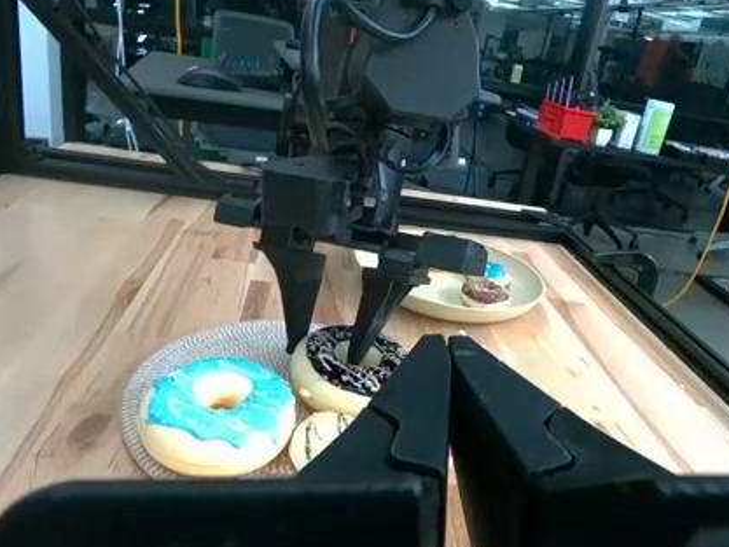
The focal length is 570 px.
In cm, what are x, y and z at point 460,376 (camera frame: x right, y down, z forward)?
(1.5, 1.5, 8.5)

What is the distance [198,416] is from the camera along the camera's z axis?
0.307 meters

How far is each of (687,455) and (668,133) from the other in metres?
2.795

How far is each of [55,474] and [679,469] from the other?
1.264 feet

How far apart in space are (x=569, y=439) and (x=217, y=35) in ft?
11.162

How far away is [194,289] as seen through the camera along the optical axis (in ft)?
1.685

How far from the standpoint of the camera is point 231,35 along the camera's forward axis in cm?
307.1

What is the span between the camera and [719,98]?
352.0cm

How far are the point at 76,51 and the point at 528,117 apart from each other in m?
2.134

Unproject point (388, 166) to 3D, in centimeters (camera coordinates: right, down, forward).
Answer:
(1.5, -6.5, 34.4)

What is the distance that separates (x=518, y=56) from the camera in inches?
137.71

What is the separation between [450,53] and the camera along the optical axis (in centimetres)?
29.4

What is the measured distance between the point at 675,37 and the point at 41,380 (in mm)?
4079

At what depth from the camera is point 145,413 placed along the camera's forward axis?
30.9cm

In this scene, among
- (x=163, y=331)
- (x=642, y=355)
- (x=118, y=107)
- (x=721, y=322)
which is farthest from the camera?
(x=721, y=322)

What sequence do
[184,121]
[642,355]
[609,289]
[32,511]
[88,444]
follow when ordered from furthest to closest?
1. [184,121]
2. [609,289]
3. [642,355]
4. [88,444]
5. [32,511]

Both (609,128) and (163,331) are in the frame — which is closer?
(163,331)

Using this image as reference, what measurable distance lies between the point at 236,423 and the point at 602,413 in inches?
11.04

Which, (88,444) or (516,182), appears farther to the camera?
(516,182)

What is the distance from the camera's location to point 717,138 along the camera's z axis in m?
3.263

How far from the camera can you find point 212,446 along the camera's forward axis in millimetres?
296

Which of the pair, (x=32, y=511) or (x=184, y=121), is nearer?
(x=32, y=511)

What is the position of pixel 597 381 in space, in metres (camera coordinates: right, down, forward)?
(0.196, 0.091, 0.469)
